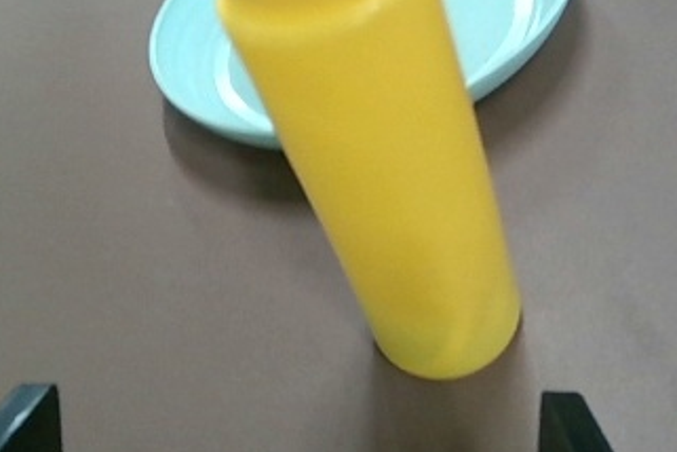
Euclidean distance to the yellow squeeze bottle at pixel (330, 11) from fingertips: 3 inches
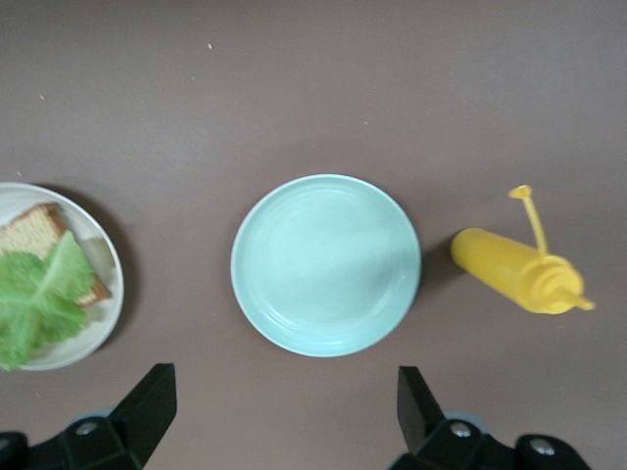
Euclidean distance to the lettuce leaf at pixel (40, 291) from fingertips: 13 inches
